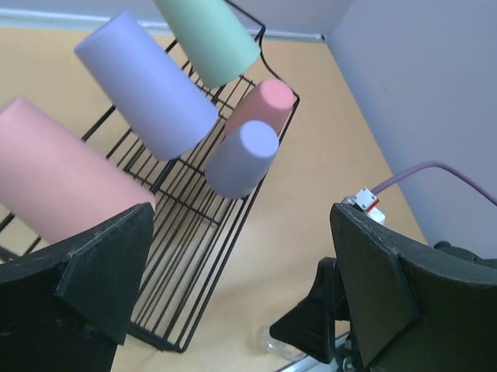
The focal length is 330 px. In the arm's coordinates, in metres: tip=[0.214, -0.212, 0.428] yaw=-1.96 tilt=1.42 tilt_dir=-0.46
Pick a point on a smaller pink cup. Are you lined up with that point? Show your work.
Smaller pink cup: at (267, 103)
Spot straight below the gripper: (134, 313)
Offset right in the picture ≈ 0.102 m
Offset up in the picture ≈ 0.231 m
Picture right, in the arm's axes = (cos(yaw), sin(yaw)) = (cos(-1.96), sin(-1.96)) = (-0.379, -0.925)
Picture up, in the arm's axes = (-sin(yaw), cos(yaw)) = (0.925, -0.379)
Move = offset right * picture right + offset up * picture up = 0.102 * (-0.379, -0.925) + 0.231 * (0.925, -0.379) = (0.175, -0.182) m
Target = tip + move = (0.214, -0.212) + (0.175, -0.182) = (0.389, -0.394) m
Length of the move = sqrt(0.175^2 + (-0.182)^2) = 0.252 m
Lined up (within 0.02 m)? 0.252 >= 0.02, so no
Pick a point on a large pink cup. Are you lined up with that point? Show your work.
Large pink cup: at (44, 173)
Spot straight below the gripper: (134, 313)
Offset right in the picture ≈ -0.102 m
Offset up in the picture ≈ 0.052 m
Picture right, in the arm's axes = (cos(yaw), sin(yaw)) = (cos(-1.96), sin(-1.96)) = (-0.379, -0.925)
Picture up, in the arm's axes = (-sin(yaw), cos(yaw)) = (0.925, -0.379)
Move = offset right * picture right + offset up * picture up = -0.102 * (-0.379, -0.925) + 0.052 * (0.925, -0.379) = (0.087, 0.075) m
Target = tip + move = (0.214, -0.212) + (0.087, 0.075) = (0.301, -0.137) m
Length of the move = sqrt(0.087^2 + 0.075^2) = 0.115 m
Lined up (within 0.02 m)? 0.115 >= 0.02, so no
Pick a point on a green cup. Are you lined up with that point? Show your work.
Green cup: at (215, 41)
Spot straight below the gripper: (134, 313)
Offset right in the picture ≈ 0.015 m
Offset up in the picture ≈ 0.261 m
Picture right, in the arm's axes = (cos(yaw), sin(yaw)) = (cos(-1.96), sin(-1.96)) = (-0.379, -0.925)
Picture up, in the arm's axes = (-sin(yaw), cos(yaw)) = (0.925, -0.379)
Move = offset right * picture right + offset up * picture up = 0.015 * (-0.379, -0.925) + 0.261 * (0.925, -0.379) = (0.236, -0.113) m
Target = tip + move = (0.214, -0.212) + (0.236, -0.113) = (0.450, -0.325) m
Length of the move = sqrt(0.236^2 + (-0.113)^2) = 0.262 m
Lined up (within 0.02 m)? 0.262 >= 0.02, so no
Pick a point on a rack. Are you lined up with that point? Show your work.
Rack: at (198, 223)
Spot straight below the gripper: (134, 313)
Offset right in the picture ≈ 0.083 m
Offset up in the picture ≈ 0.148 m
Picture right, in the arm's axes = (cos(yaw), sin(yaw)) = (cos(-1.96), sin(-1.96)) = (-0.379, -0.925)
Picture up, in the arm's axes = (-sin(yaw), cos(yaw)) = (0.925, -0.379)
Move = offset right * picture right + offset up * picture up = 0.083 * (-0.379, -0.925) + 0.148 * (0.925, -0.379) = (0.105, -0.133) m
Target = tip + move = (0.214, -0.212) + (0.105, -0.133) = (0.319, -0.345) m
Length of the move = sqrt(0.105^2 + (-0.133)^2) = 0.169 m
Lined up (within 0.02 m)? 0.169 >= 0.02, so no
